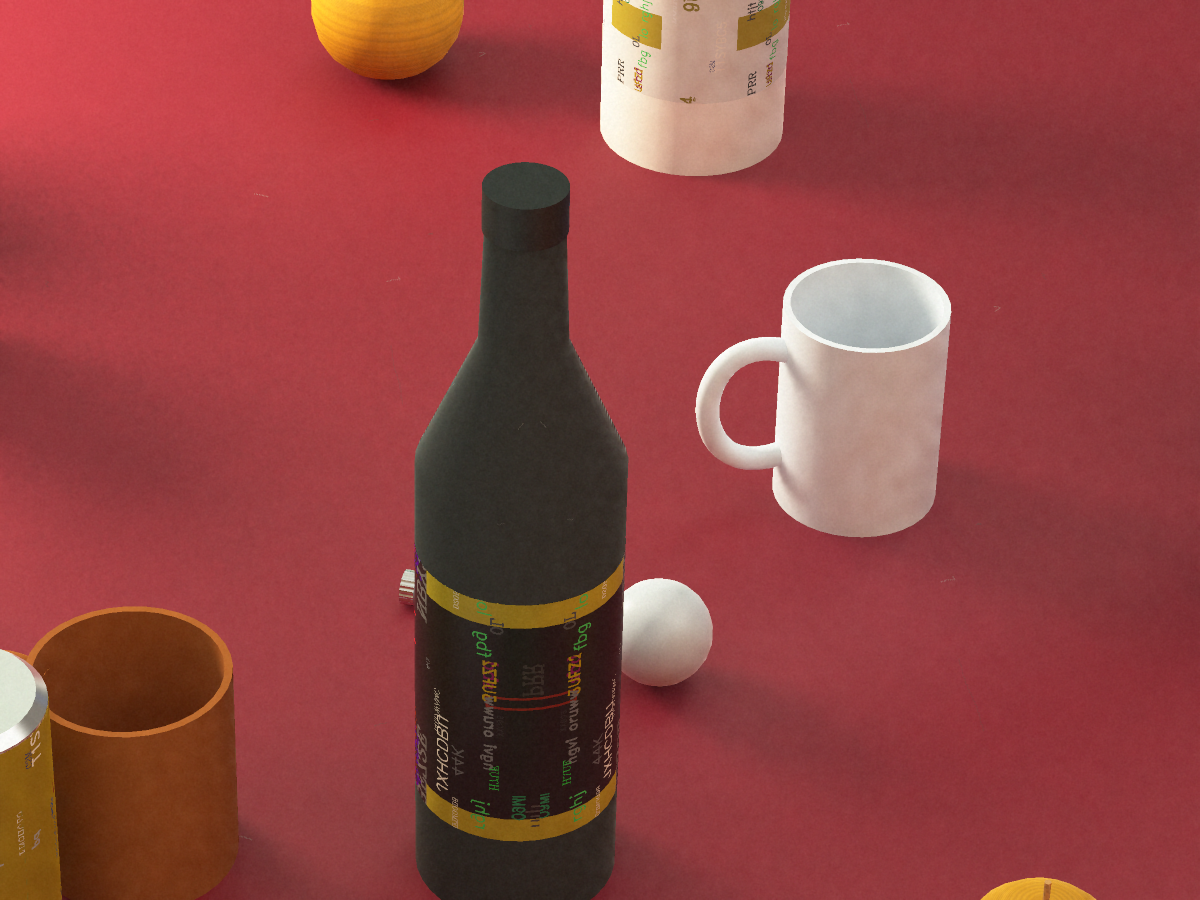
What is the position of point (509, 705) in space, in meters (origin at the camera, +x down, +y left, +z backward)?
(0.092, 0.032, -1.527)

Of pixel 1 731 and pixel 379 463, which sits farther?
pixel 379 463

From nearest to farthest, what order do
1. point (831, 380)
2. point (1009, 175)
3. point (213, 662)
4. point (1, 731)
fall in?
point (1, 731), point (213, 662), point (831, 380), point (1009, 175)

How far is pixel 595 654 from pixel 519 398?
0.367 ft

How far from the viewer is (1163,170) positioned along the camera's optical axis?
6.653ft

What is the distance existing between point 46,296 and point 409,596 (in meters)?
0.283

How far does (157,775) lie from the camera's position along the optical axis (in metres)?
1.551

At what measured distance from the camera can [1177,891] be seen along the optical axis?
161.1 cm

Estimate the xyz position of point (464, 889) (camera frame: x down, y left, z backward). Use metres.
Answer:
(0.164, 0.051, -1.585)

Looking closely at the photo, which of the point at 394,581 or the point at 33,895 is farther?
the point at 394,581

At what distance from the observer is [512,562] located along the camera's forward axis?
1489 mm

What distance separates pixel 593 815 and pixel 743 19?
0.521 meters

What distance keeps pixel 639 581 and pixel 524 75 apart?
407mm

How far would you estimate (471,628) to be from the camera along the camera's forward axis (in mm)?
1511

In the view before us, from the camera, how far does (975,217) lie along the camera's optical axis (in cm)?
199.0

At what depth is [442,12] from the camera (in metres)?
2.045

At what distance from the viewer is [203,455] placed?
1823 millimetres
